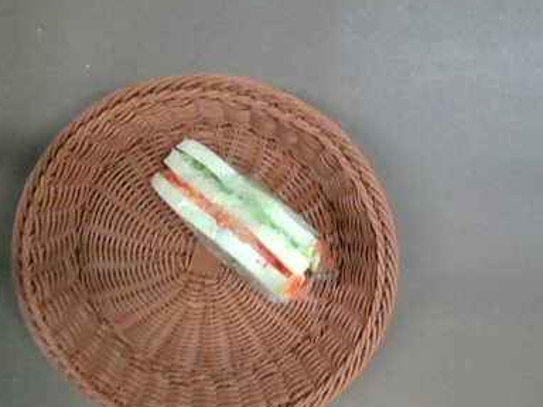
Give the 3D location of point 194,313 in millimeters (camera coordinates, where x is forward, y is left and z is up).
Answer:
(461, 66, -94)

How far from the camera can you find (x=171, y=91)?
15.07 inches

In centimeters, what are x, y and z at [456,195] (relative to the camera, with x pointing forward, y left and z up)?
(46.0, -15.2, 0.6)

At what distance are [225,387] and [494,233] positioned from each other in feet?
0.87

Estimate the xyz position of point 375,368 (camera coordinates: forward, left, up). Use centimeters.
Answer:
(49.1, -9.4, -15.0)

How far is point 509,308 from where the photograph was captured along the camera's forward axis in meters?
0.48

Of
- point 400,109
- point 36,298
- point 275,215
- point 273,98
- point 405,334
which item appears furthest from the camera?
point 405,334

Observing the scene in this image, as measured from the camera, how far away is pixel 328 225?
449 millimetres

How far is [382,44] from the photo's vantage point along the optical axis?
0.43 m

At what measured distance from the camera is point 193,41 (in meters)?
0.43

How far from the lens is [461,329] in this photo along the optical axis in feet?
1.59

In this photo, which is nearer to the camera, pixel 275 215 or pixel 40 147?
pixel 275 215

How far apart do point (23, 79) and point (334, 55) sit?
0.24 m

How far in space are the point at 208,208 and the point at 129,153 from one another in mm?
96

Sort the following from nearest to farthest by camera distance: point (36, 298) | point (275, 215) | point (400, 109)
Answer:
point (275, 215)
point (36, 298)
point (400, 109)

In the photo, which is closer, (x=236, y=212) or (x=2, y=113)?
(x=236, y=212)

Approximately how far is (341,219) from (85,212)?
0.678 ft

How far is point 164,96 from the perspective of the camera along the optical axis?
38.3 centimetres

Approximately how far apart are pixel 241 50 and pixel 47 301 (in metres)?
0.25

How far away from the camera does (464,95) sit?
0.44 m

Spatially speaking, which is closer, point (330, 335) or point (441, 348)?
point (330, 335)

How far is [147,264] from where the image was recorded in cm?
44.7

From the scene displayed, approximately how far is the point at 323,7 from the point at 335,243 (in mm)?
183
